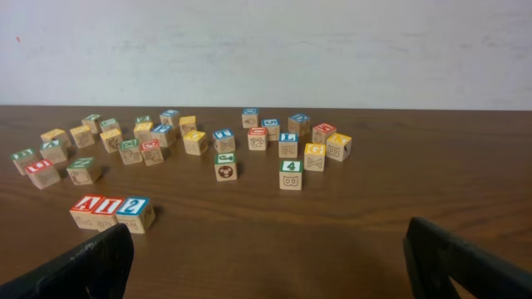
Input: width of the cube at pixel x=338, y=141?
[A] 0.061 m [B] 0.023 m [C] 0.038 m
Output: C
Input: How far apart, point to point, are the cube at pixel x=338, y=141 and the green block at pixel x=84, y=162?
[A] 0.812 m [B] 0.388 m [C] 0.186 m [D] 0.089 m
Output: B
